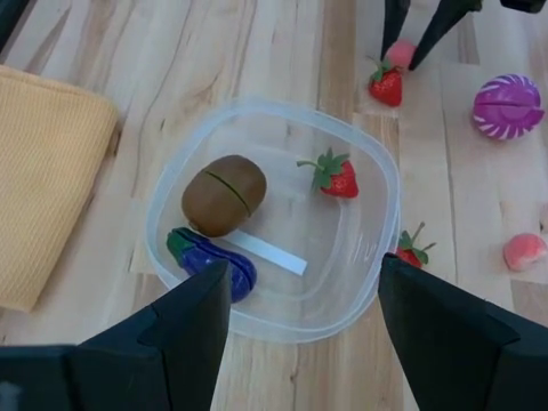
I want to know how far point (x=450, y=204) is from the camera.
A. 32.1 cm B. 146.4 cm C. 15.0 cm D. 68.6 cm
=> A
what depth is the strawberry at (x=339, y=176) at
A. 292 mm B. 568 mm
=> A
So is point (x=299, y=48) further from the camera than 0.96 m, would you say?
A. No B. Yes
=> A
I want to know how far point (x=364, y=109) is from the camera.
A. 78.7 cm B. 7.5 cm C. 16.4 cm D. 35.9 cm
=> D
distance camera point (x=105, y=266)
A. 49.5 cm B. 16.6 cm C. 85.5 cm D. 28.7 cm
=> D
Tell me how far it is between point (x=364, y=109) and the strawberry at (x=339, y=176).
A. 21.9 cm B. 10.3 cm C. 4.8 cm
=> B
